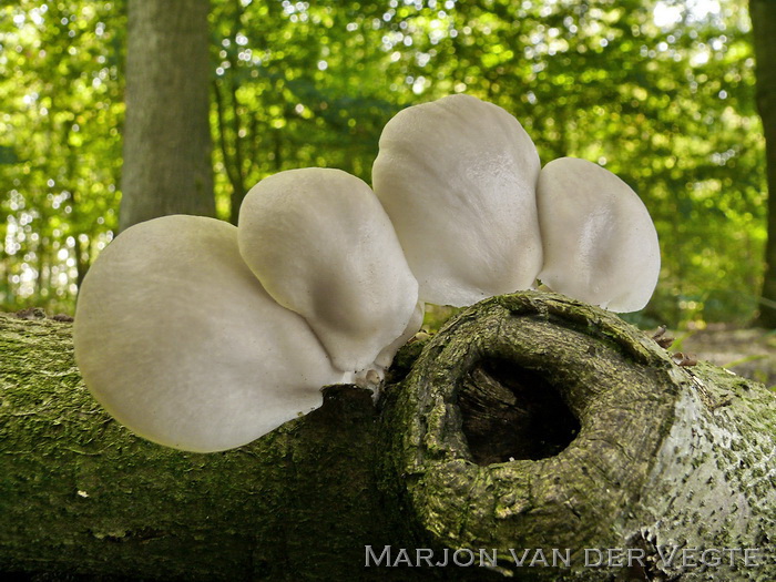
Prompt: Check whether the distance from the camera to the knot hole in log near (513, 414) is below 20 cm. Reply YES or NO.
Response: NO

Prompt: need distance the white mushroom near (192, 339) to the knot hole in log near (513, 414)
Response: 11.1 cm

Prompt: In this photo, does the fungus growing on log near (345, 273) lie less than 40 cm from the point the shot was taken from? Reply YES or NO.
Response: YES

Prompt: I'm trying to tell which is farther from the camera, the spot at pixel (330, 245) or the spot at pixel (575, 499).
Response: the spot at pixel (330, 245)

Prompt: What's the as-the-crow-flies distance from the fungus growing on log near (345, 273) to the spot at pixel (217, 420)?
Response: 6.4 cm

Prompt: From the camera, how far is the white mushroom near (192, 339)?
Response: 24.7 cm

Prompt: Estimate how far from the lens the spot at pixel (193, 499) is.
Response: 28.1 cm

